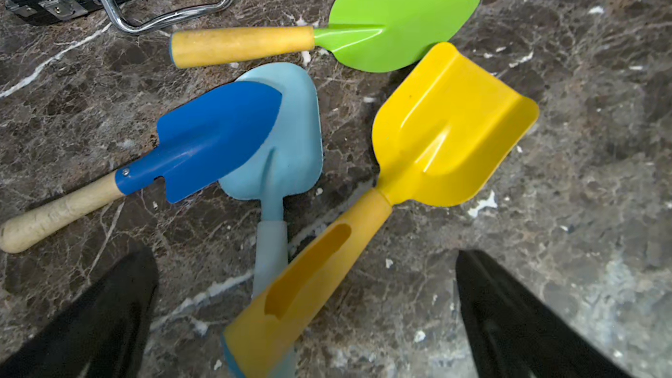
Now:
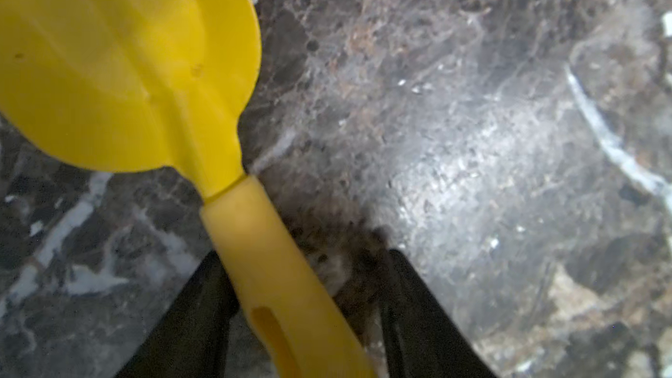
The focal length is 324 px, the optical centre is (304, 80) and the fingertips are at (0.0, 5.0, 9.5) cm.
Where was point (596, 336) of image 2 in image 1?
out of view
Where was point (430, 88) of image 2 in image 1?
[616, 115]
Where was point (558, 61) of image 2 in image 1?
out of view
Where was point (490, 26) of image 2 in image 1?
[647, 91]
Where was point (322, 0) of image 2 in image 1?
[551, 68]
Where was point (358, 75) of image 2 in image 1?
[573, 103]
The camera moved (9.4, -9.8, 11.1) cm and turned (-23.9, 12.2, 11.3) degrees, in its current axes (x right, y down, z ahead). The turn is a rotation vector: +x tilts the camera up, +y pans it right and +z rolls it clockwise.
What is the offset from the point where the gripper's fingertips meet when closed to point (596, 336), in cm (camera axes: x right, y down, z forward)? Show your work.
Same point in image 1: out of view, so can't triangulate
Depth by eye ≈ 9.7 cm
Right of the camera ≈ 8.7 cm
Down from the camera ≈ 7.2 cm
Offset = (right, down, depth) - fingertips = (8.7, 7.2, 9.7) - (0.0, 5.0, 9.5) = (8.7, 2.2, 0.2) cm
Between the fingers? no
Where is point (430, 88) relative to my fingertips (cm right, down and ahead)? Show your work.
Same point in image 1: (616, 115)
Lens distortion: small
Corrected for the turn = (616, 115) rotated by (23.9, -12.2, -11.3) degrees = (509, -70)
Parallax in y = -70 - 88 = -158 px
Pixels from centre = -70 - 80 = -150 px
Depth = (focal length × move down - pixels from centre × move ahead) / parallax = (324 × (-9.8) - (-150) × 11.1) / (-158) = (-3175.2 - (-1665)) / (-158) = -1510.2 / (-158) = 9.6 cm
Right of the camera = (x - centre x) × depth / focal length = (430 - 304) × 9.6 / 324 = 3.7 cm
Down from the camera = (y - centre y) × depth / focal length = (88 - 80) × 9.6 / 324 = 0.2 cm
Offset = (right, down, depth) - fingertips = (3.7, 0.2, 9.6) - (0.0, 5.0, 9.5) = (3.7, -4.8, 0.1) cm
Between the fingers? no
